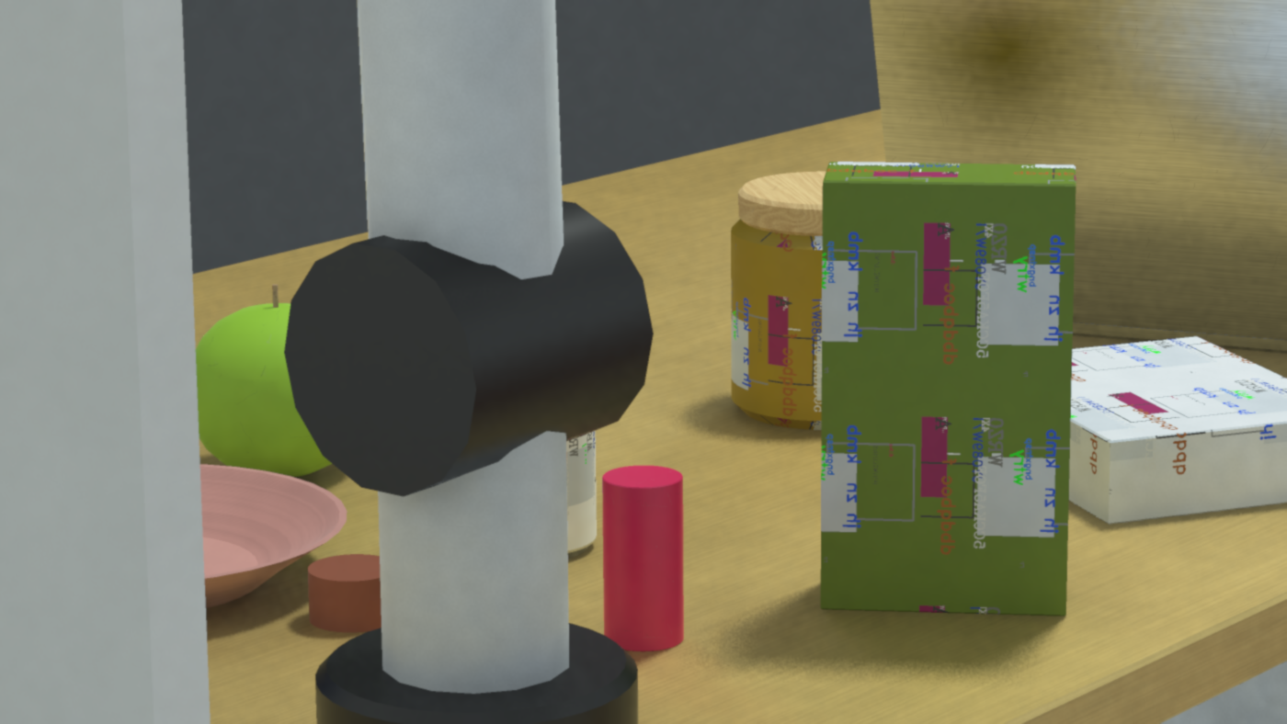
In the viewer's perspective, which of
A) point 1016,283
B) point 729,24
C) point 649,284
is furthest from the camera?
point 729,24

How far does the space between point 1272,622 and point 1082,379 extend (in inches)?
8.55

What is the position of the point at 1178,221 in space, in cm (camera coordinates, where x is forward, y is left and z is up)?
(180.7, -26.6, 7.0)

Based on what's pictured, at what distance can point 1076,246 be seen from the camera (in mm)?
1836

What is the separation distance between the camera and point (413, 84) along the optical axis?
1194mm

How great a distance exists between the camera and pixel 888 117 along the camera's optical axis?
72.21 inches

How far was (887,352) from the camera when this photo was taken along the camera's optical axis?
4.617 ft

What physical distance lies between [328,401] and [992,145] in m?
0.669

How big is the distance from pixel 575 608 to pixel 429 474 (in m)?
0.248

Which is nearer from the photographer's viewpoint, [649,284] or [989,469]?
[989,469]

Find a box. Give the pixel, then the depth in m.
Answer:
(1174, 431), 1.549 m

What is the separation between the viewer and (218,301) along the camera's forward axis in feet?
6.405

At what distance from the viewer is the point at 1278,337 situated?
182.3 centimetres

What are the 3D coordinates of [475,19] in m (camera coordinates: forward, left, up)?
(1.187, 0.055, 0.112)

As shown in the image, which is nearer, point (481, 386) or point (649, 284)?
point (481, 386)

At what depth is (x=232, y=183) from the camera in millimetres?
3959

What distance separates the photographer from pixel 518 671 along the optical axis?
1243 millimetres

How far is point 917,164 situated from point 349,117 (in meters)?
2.603
